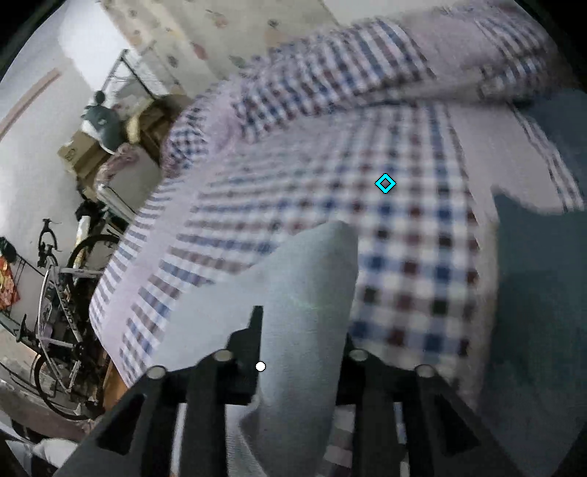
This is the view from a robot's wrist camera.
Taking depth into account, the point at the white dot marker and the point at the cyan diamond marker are 38.3cm apart.
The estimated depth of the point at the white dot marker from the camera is 7.3cm.
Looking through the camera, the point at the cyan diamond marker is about 36.6cm away.
